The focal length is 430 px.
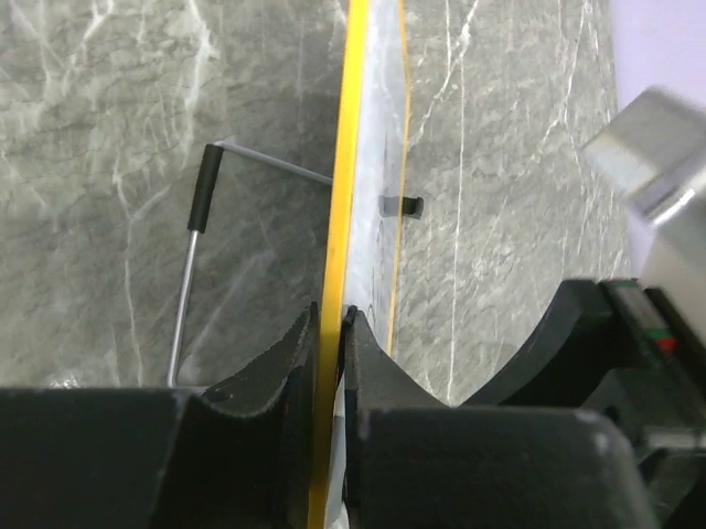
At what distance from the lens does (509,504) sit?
31 mm

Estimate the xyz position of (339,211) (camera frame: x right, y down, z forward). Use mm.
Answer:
(-3, -16, 124)

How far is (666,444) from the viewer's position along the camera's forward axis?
0.320 feet

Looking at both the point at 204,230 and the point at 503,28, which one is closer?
the point at 204,230

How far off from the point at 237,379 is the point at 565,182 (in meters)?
0.57

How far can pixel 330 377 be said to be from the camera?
0.398ft

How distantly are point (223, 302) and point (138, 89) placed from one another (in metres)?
0.13

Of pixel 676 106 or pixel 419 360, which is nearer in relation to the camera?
pixel 676 106

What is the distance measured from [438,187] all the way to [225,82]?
0.21m

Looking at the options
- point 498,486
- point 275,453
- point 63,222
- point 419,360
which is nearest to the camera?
point 498,486

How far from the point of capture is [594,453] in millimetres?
33

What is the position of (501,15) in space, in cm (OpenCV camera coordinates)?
(15.6, -26.1, 44.3)

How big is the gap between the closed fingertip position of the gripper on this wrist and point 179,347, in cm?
14.5

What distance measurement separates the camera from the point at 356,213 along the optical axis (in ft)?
0.44

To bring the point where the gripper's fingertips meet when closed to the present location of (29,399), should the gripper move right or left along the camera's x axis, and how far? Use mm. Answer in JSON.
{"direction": "left", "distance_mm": 21}

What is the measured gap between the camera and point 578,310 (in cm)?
13.1

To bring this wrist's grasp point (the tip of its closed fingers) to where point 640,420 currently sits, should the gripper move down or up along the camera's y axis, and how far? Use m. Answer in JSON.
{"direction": "down", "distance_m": 0.018}

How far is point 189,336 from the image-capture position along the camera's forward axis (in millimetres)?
258

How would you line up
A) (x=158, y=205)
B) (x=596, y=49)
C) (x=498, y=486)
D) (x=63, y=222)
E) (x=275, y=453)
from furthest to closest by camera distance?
(x=596, y=49) > (x=158, y=205) > (x=63, y=222) > (x=275, y=453) > (x=498, y=486)

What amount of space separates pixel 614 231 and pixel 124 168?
69.2 centimetres

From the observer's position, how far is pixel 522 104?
0.48m

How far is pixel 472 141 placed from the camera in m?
0.42

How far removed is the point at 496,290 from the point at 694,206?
393 millimetres

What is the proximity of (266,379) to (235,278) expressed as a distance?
198 millimetres

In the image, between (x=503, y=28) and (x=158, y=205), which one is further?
(x=503, y=28)

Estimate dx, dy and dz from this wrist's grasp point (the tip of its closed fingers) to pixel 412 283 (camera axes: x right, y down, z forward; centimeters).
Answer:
(5.9, -0.3, 23.0)

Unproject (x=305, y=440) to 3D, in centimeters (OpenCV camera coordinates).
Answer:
(-1.2, 4.3, 10.7)
